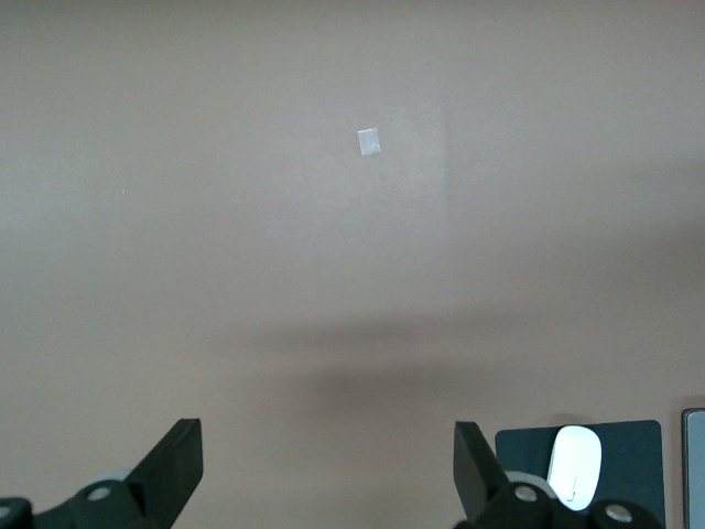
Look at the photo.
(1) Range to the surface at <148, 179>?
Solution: approximately 0.549m
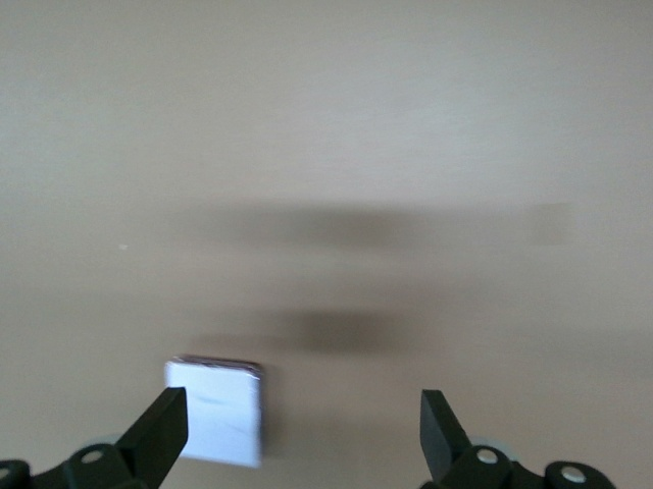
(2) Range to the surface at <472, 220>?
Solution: approximately 0.278m
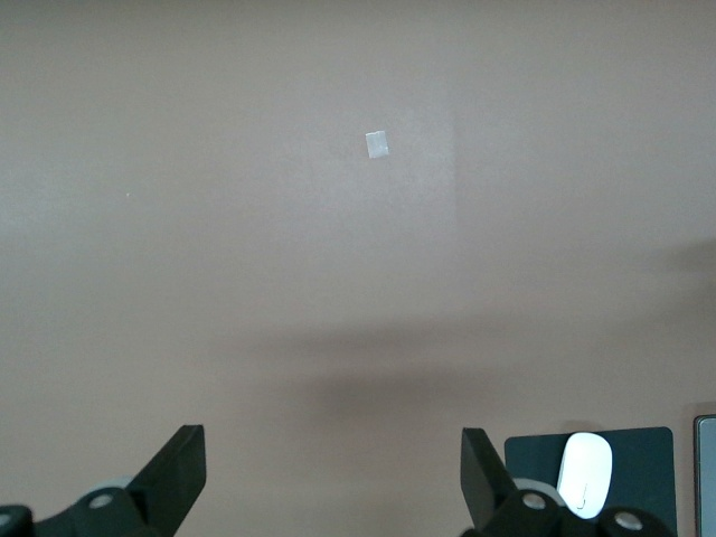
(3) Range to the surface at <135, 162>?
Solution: approximately 0.549m
